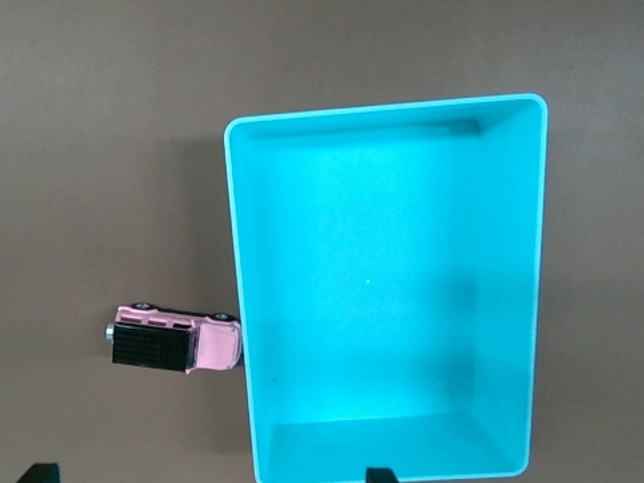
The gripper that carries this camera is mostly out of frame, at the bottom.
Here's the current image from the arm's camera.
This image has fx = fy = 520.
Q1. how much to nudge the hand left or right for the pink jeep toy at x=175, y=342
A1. Close to 5.8 centimetres to the left.

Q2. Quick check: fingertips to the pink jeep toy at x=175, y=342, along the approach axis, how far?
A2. 32.8 centimetres.

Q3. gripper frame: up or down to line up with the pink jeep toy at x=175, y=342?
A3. It's down in the gripper's frame.

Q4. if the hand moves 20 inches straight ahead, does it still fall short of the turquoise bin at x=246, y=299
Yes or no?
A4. No

